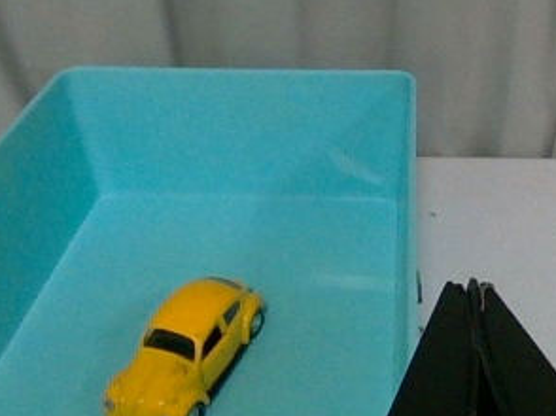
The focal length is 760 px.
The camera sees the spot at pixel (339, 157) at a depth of 53.7 cm.
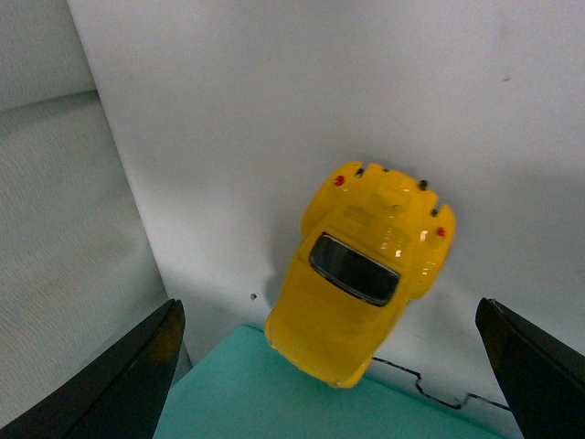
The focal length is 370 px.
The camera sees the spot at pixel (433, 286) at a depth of 13.0 cm.
